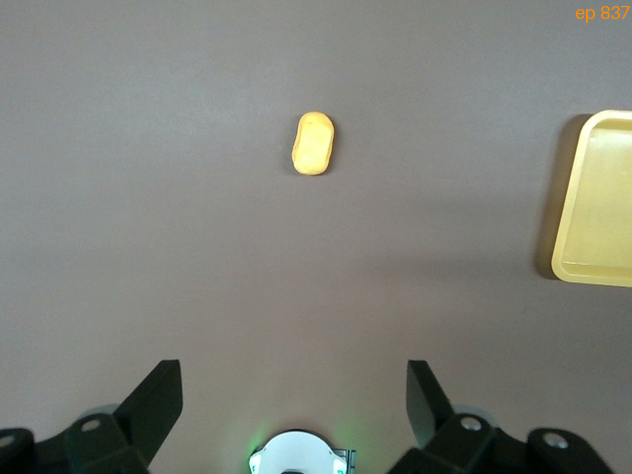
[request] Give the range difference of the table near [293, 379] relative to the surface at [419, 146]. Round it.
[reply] 11cm
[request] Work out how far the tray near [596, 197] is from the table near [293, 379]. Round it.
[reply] 60cm
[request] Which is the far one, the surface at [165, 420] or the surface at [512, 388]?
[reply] the surface at [512, 388]
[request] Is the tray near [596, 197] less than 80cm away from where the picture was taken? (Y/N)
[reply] Y
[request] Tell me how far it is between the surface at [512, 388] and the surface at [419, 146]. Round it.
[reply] 46cm
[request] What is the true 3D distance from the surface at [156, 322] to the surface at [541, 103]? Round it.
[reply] 74cm
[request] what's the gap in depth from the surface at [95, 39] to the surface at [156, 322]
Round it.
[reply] 11cm
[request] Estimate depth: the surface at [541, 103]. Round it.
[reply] 57cm
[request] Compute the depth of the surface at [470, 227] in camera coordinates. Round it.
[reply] 63cm
